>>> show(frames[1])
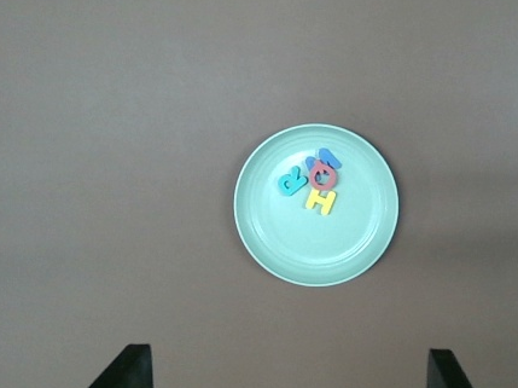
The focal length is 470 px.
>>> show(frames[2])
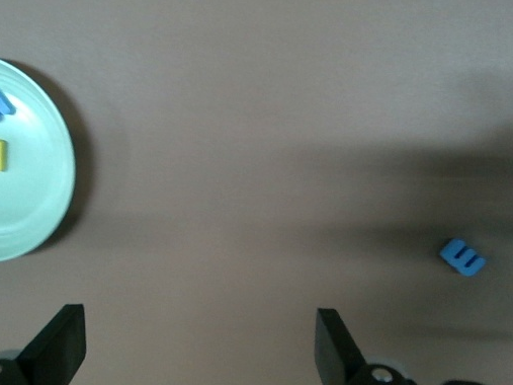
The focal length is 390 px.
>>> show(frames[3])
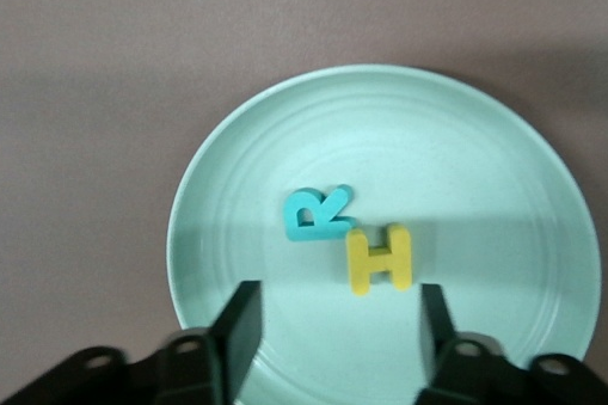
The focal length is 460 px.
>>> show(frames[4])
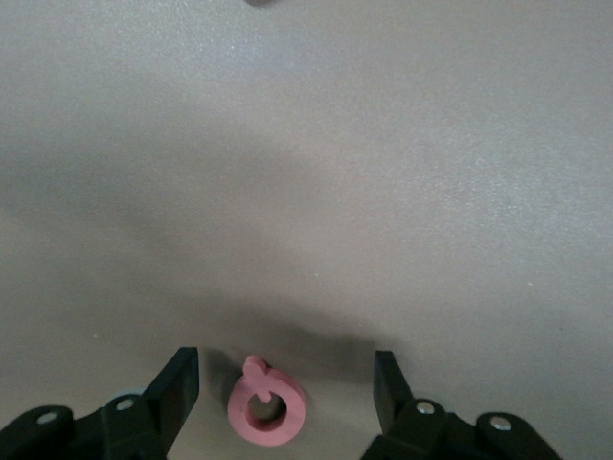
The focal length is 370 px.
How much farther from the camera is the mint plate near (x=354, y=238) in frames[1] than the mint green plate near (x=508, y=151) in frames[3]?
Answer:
0.387 m
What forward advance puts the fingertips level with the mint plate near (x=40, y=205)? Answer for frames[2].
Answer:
about 0.225 m
